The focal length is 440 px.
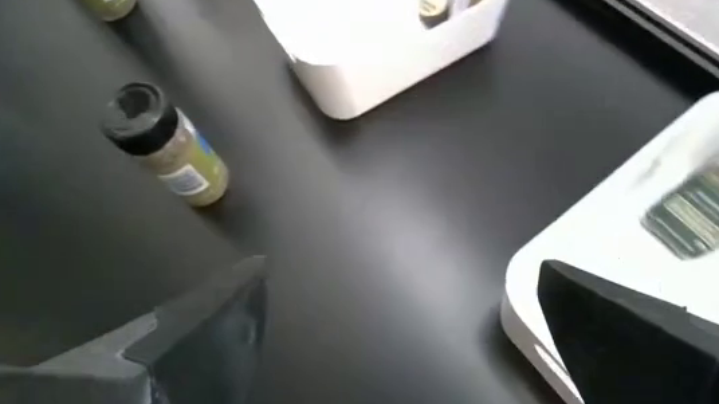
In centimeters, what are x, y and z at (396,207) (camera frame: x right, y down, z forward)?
(2.9, 0.4, 33.9)

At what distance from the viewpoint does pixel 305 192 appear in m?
0.355

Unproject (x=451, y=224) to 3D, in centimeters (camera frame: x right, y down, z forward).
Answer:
(6.9, 1.7, 32.6)

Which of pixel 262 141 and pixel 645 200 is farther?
pixel 262 141

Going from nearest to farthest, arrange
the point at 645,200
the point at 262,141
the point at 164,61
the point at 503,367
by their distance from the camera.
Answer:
the point at 503,367 < the point at 645,200 < the point at 262,141 < the point at 164,61

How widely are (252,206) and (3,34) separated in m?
0.389

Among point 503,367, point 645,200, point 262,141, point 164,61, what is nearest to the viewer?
point 503,367

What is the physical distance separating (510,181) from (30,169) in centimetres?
42.6

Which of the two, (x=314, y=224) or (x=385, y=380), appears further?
(x=314, y=224)

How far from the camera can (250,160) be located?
1.234ft

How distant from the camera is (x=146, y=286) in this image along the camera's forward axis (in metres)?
0.340

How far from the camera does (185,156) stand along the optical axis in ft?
0.996

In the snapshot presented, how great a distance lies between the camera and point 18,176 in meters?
0.404

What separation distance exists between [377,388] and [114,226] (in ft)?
0.828

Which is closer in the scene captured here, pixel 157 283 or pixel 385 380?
pixel 385 380

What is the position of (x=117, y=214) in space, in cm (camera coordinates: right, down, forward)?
(-20.4, 1.0, 37.2)

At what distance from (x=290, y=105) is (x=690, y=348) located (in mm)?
366

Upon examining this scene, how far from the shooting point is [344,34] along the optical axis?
41.1 centimetres

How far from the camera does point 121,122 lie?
268 millimetres

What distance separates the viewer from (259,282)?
10.0cm

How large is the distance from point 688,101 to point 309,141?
31.0cm

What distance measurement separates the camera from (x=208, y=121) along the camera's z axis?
400mm

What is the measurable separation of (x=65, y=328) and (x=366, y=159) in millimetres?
267
